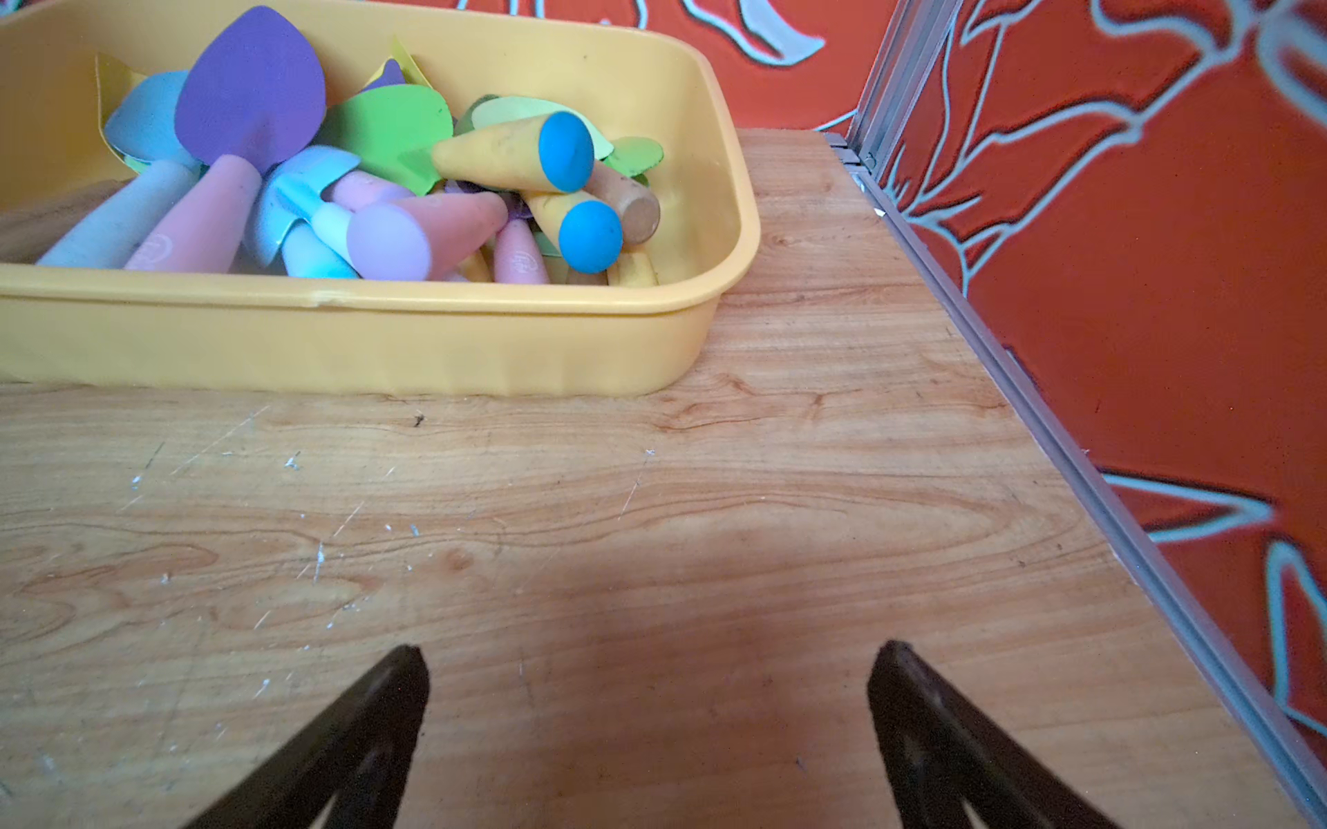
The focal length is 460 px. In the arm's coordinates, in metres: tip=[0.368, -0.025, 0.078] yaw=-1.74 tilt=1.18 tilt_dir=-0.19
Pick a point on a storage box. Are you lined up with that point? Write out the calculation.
Storage box: pixel (209, 326)
Going straight down, the gripper lands at: (637, 723)
Offset right in the image ≈ -0.146 m
Offset up in the image ≈ 0.092 m
Image right, in the arm's axes = (cos(yaw), sin(yaw)) = (cos(-1.74), sin(-1.74)) = (-0.168, -0.986)
Image up, in the arm's axes = (-sin(yaw), cos(yaw)) = (0.986, -0.168)
Move = offset right · image right + offset up · image up = -0.146 · (-0.168, -0.986) + 0.092 · (0.986, -0.168) = (0.115, 0.129) m
Target = tip + move = (0.368, -0.025) + (0.115, 0.129) = (0.483, 0.104) m
Distance to move = √(0.115² + 0.129²) = 0.173 m
Lined up (within 0.02 m)? 0.173 ≥ 0.02, so no
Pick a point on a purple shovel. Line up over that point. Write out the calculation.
Purple shovel: pixel (251, 108)
Going straight down, the gripper lands at: (637, 723)
Offset right in the image ≈ -0.209 m
Offset up in the image ≈ 0.238 m
Image right, in the arm's axes = (cos(yaw), sin(yaw)) = (cos(-1.74), sin(-1.74)) = (-0.168, -0.986)
Image up, in the arm's axes = (-sin(yaw), cos(yaw)) = (0.986, -0.168)
Move = offset right · image right + offset up · image up = -0.209 · (-0.168, -0.986) + 0.238 · (0.986, -0.168) = (0.270, 0.166) m
Target = tip + move = (0.368, -0.025) + (0.270, 0.166) = (0.638, 0.141) m
Distance to move = √(0.270² + 0.166²) = 0.317 m
Lined up to begin with (within 0.02 m)? 0.317 ≥ 0.02, so no
